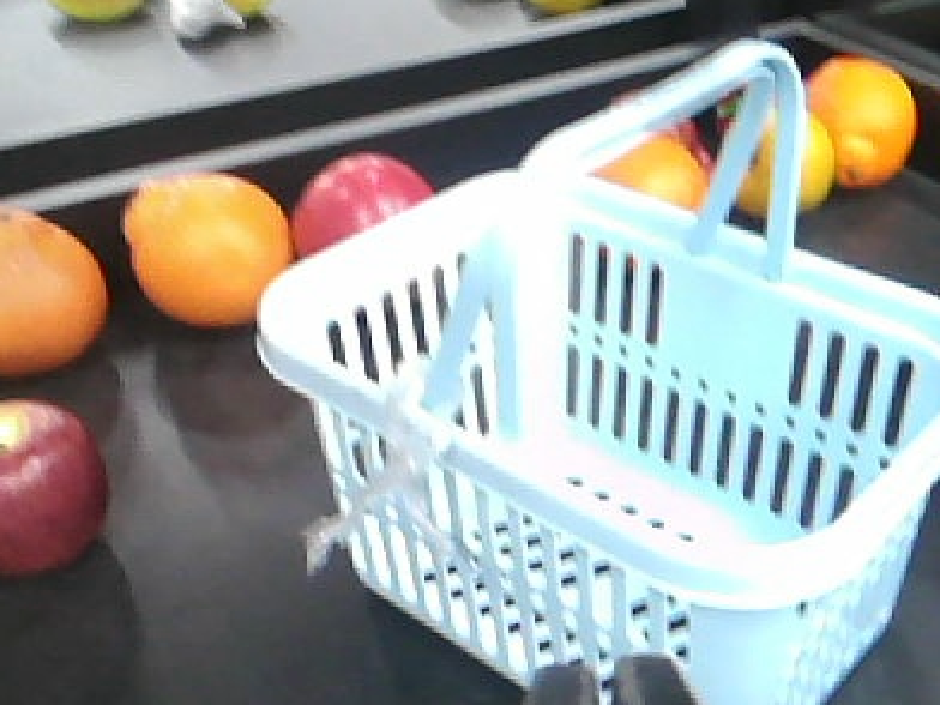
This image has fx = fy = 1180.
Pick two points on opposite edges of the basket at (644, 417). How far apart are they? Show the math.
Real size ≈ 29.2 cm
Edge pixels: (477, 178), (833, 687)
Size in the image = √((833 - 477)² + (687 - 178)²) = 621 px
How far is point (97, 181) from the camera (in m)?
0.77
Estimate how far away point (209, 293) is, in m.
0.72
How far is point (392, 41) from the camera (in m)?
1.16
